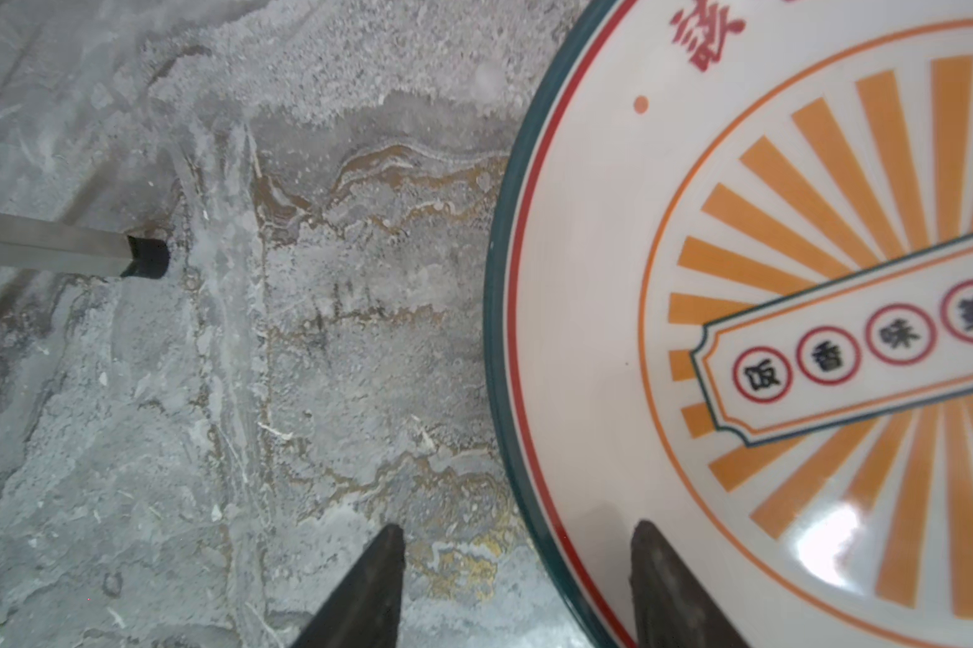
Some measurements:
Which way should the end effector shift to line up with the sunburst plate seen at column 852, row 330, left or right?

Right

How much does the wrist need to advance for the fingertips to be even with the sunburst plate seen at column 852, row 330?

Around 2.3 cm

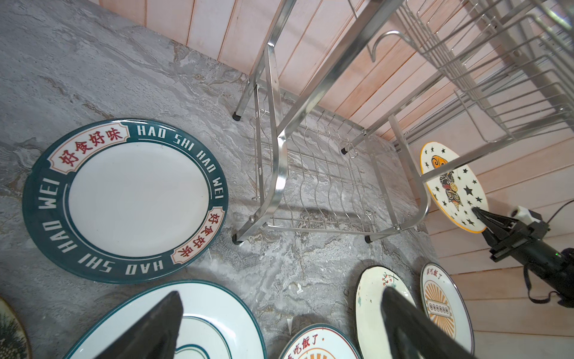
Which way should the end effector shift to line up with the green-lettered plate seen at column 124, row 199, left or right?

Left

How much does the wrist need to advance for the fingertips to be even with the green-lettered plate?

Around 14.7 cm

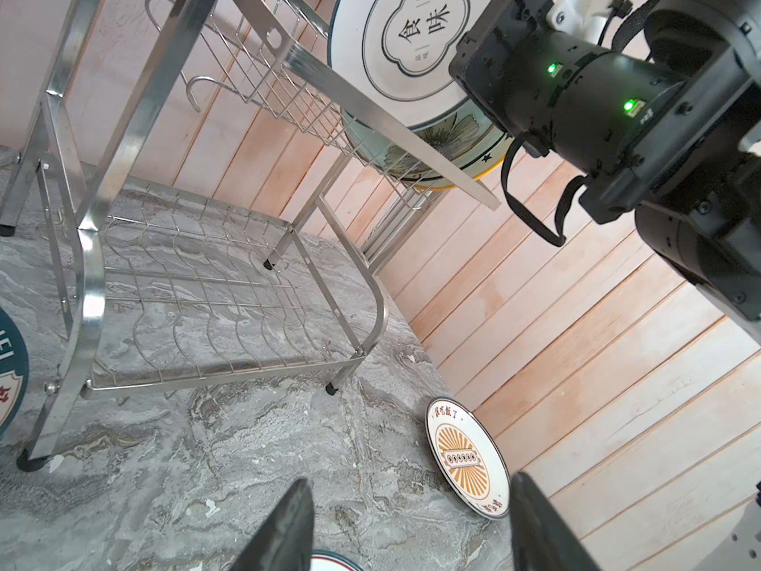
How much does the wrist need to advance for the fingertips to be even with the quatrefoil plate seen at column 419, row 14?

Around 34.3 cm

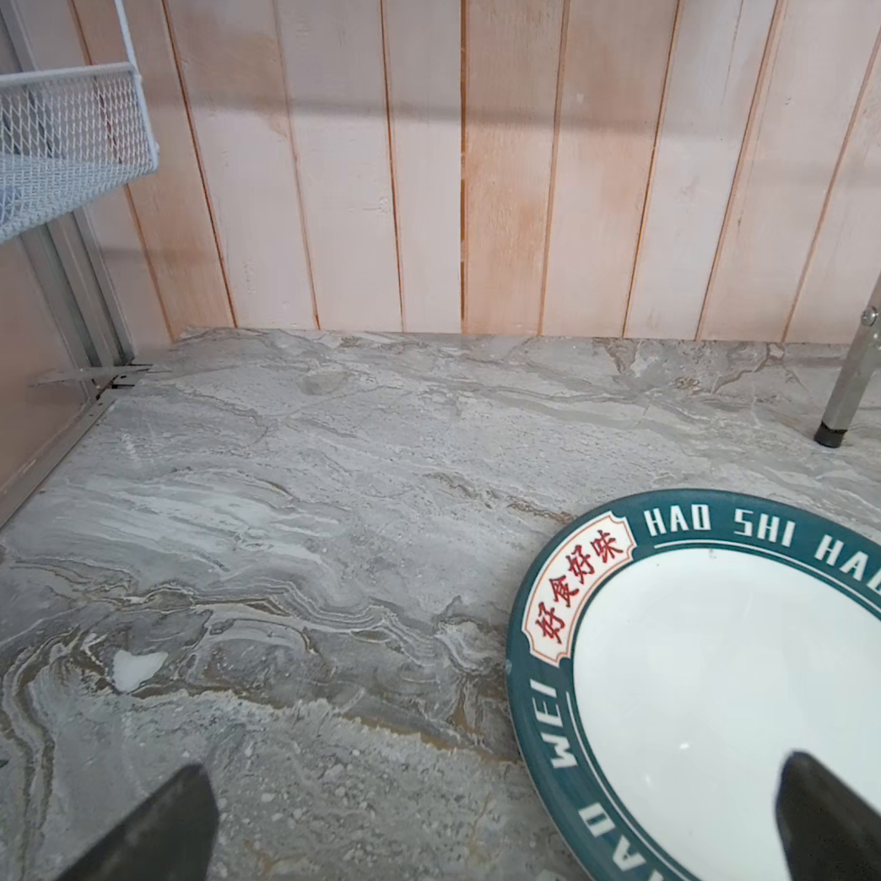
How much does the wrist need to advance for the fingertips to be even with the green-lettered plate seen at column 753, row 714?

Around 9.1 cm

